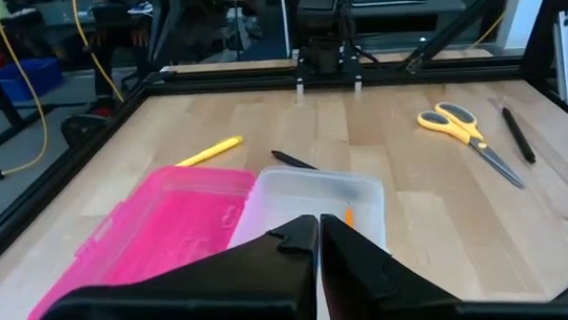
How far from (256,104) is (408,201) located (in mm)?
337

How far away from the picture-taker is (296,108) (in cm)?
58.5

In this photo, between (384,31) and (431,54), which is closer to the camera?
(431,54)

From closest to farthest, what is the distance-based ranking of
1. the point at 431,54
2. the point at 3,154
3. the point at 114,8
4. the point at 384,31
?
the point at 431,54, the point at 384,31, the point at 114,8, the point at 3,154

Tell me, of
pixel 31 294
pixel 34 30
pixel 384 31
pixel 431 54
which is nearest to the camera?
pixel 31 294

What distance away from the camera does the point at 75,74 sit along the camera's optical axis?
349.2 cm

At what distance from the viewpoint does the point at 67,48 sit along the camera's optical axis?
10.863 feet

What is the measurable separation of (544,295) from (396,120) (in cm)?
30.7

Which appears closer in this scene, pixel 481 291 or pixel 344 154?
pixel 481 291

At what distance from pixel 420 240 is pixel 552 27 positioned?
48.3 cm

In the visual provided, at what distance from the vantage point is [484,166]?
0.41 metres

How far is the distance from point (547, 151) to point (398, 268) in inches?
18.86

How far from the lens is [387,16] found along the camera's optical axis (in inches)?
33.74

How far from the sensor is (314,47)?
62.2 cm

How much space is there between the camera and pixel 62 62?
3375 mm

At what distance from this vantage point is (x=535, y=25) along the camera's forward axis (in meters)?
0.57

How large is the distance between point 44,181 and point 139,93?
0.28m

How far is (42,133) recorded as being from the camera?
2.53 metres

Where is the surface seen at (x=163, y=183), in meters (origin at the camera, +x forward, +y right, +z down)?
(0.410, -0.147, 0.029)

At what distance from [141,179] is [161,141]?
0.315 ft

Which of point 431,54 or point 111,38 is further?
point 111,38

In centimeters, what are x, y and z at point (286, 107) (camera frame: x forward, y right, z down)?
(59.2, 0.4, -9.1)

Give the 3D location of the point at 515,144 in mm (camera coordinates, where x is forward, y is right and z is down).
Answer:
(448, 307, -20)
